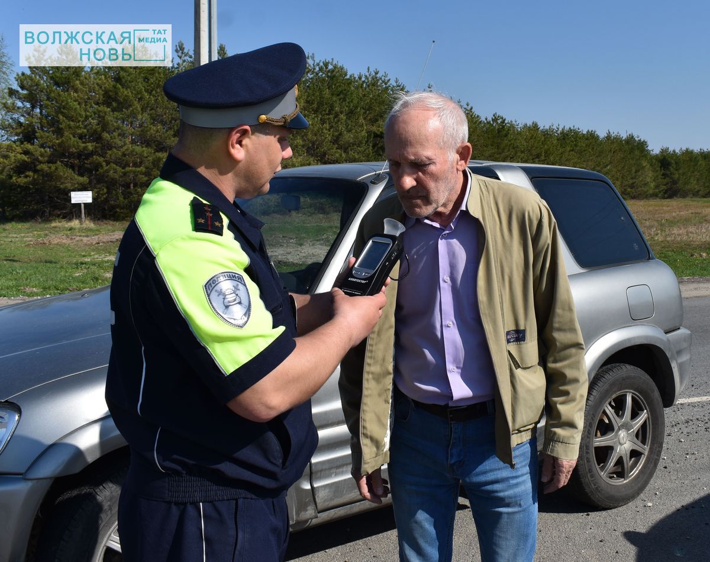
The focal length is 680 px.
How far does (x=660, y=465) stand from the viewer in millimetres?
4418

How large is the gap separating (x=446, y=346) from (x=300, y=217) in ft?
5.19

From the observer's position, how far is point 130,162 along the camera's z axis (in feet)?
130

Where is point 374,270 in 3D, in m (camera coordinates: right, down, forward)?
(0.05, -0.03, 1.88)

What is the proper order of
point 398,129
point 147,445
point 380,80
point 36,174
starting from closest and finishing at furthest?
point 147,445
point 398,129
point 36,174
point 380,80

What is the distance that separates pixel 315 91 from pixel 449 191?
39.8m

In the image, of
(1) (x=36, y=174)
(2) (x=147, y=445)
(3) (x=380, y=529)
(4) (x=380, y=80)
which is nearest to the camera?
(2) (x=147, y=445)

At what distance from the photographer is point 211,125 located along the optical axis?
64.2 inches

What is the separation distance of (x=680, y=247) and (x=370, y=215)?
2101 centimetres

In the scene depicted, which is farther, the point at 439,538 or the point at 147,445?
the point at 439,538

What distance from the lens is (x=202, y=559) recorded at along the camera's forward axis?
5.35 ft

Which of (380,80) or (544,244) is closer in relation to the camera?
(544,244)

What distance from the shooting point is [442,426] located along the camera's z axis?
2258 millimetres

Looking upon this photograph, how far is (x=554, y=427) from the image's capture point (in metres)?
2.27

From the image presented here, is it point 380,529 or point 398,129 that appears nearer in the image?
point 398,129

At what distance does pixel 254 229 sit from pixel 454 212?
82 centimetres

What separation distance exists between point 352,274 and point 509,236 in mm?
611

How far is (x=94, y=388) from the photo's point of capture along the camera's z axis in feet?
8.43

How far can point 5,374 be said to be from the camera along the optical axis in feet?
8.67

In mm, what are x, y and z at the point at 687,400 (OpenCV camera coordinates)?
(2765, 991, 5672)

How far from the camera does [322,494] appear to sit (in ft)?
9.69

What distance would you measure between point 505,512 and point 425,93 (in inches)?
54.6

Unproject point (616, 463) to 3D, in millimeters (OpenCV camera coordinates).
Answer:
(1473, 1029, 3850)
